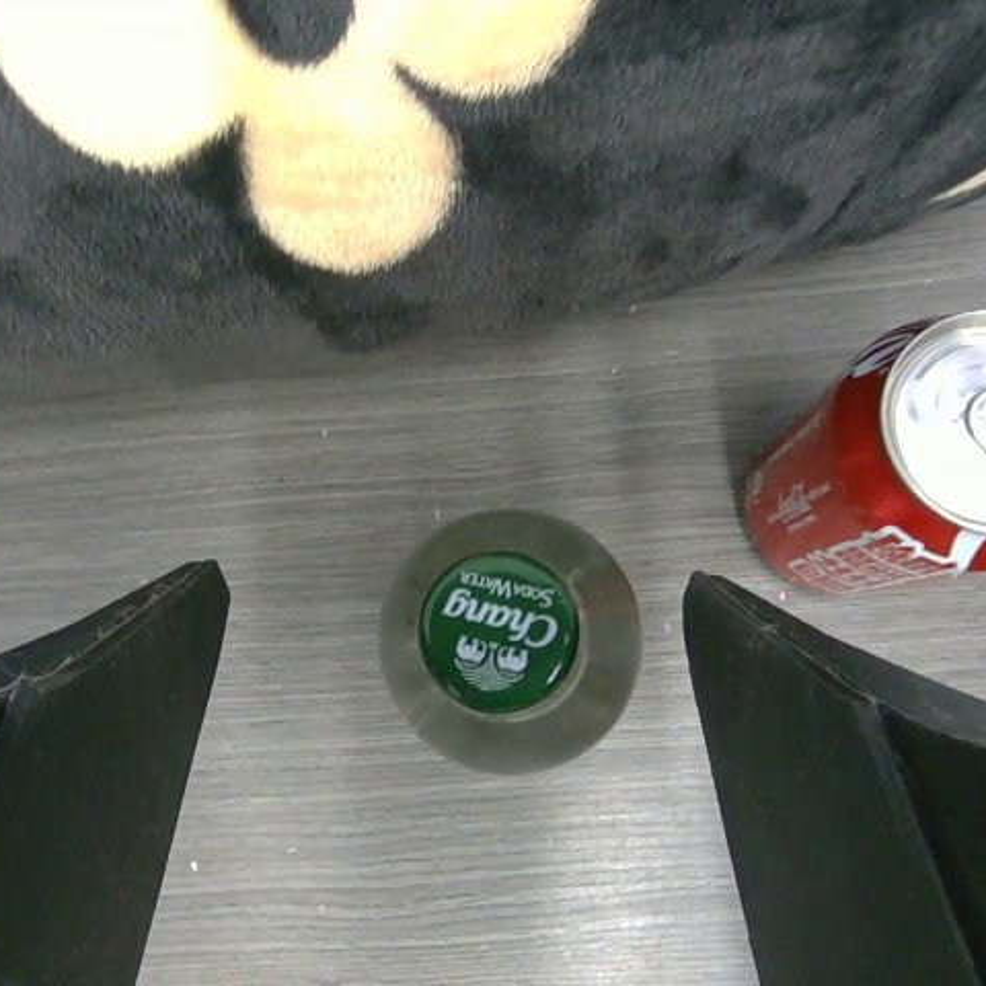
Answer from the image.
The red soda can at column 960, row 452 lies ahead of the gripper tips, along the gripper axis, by 4.2 centimeters.
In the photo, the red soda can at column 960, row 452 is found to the right of the gripper.
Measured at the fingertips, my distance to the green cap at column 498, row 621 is 2.0 centimeters.
